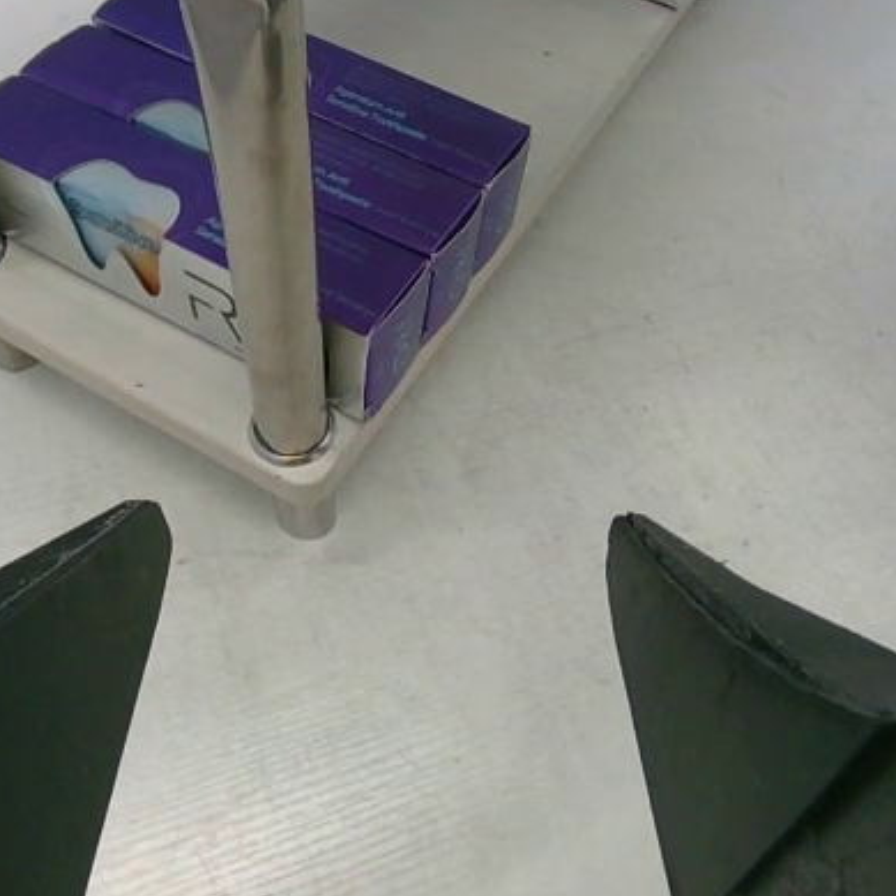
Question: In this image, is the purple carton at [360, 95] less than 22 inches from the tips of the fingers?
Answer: Yes.

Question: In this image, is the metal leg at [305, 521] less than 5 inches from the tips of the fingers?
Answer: No.

